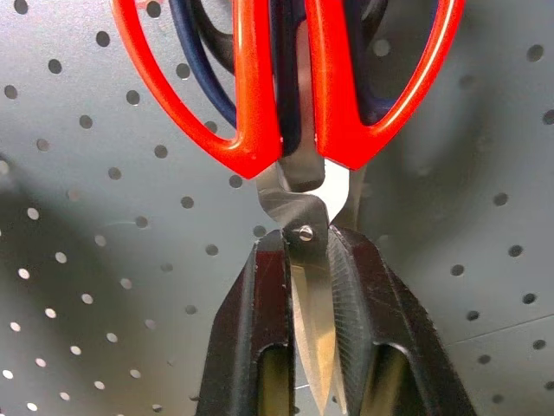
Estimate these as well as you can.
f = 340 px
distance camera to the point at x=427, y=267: 16.0 cm.
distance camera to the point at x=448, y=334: 17.7 cm.
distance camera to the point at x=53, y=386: 20.0 cm.
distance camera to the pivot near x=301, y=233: 9.8 cm.
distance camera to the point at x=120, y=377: 19.5 cm.
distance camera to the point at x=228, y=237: 15.7 cm.
